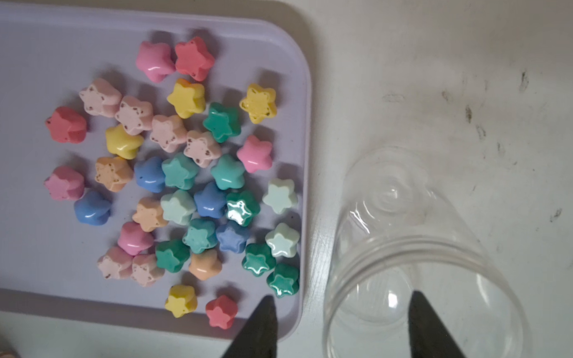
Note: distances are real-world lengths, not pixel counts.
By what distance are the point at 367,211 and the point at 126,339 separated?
23.9cm

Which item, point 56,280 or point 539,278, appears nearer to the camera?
point 539,278

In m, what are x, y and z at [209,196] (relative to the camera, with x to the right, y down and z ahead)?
(-0.052, 0.011, 0.213)

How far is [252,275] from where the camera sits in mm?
235

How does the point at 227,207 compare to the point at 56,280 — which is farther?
the point at 56,280

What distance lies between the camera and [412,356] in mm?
87

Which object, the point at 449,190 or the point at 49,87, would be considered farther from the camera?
the point at 49,87

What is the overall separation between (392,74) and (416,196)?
0.08 m

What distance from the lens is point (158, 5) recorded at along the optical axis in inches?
7.52

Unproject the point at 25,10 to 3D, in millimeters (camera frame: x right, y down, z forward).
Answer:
(-169, -105, 211)

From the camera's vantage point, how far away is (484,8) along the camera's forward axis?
0.474 ft

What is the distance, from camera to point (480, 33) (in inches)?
5.85

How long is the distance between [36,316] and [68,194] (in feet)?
0.38

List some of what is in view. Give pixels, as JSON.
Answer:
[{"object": "jar", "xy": [419, 232]}]

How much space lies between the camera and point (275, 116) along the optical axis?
190 mm

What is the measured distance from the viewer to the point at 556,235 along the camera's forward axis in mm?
171

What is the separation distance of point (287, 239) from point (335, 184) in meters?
0.05

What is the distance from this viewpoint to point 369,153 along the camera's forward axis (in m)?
0.19
